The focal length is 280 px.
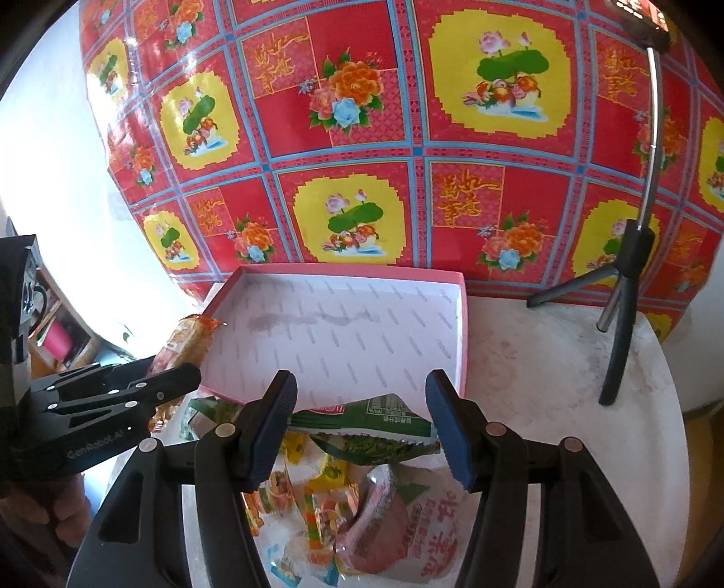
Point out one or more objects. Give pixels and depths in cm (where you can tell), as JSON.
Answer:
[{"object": "pink tray", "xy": [461, 325], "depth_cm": 23.3}, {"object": "green snack bag", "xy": [367, 425]}, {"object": "pink bag", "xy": [407, 534], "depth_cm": 13.6}, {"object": "orange pack", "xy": [184, 340], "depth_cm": 14.1}, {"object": "black tripod", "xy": [623, 316]}]

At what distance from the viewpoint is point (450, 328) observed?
10.29 inches

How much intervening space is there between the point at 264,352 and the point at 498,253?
0.26 metres

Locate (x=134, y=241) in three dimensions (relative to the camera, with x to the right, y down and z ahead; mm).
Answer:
(-421, -112, 374)

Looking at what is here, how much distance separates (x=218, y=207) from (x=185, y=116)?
0.12 metres

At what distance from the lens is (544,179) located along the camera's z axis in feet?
0.61

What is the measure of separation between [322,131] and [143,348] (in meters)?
1.09

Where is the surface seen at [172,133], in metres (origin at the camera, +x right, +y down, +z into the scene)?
(-0.218, -0.193, 0.216)

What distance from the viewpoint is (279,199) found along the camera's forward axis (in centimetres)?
26.6

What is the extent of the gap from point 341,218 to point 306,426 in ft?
0.70

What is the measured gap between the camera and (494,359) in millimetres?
232

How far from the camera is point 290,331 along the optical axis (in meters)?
0.29

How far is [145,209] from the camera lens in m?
0.30

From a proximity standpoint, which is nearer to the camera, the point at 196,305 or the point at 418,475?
the point at 418,475

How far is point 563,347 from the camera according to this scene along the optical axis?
0.22m

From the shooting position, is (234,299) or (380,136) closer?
(380,136)

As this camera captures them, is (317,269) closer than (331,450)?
No

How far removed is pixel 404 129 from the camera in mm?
190
